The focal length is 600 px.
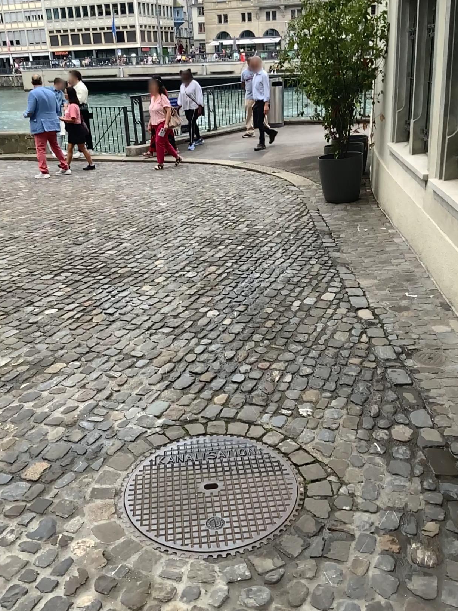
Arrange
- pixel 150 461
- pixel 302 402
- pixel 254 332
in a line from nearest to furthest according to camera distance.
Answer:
pixel 150 461, pixel 302 402, pixel 254 332

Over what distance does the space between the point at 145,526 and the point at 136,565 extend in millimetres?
188

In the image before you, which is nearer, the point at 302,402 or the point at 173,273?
the point at 302,402

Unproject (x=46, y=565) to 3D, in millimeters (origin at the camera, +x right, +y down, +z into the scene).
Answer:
(-616, 878, 2048)

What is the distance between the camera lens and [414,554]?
2.05 meters

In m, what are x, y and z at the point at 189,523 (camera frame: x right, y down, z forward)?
(-0.14, 0.80, 2.23)

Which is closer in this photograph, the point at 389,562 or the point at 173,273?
the point at 389,562

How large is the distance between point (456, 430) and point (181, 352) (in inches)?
63.3

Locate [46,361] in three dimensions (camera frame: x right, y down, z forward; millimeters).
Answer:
(-1071, 325, 3519)

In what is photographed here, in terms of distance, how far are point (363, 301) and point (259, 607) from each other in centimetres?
269

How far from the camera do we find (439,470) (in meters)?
2.46

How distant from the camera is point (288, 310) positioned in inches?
164

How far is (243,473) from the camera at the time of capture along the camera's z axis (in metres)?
2.50

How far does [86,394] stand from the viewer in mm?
3140

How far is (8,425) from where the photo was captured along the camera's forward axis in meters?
2.88

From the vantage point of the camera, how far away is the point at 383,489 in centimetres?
236

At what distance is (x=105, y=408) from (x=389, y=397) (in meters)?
1.42

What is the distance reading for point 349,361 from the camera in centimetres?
341

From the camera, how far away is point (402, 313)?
13.1ft

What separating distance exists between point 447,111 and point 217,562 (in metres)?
3.63

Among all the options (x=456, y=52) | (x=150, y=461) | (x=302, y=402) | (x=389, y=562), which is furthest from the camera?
(x=456, y=52)

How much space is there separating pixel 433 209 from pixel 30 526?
3.49 metres

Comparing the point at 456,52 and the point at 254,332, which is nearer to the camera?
the point at 254,332
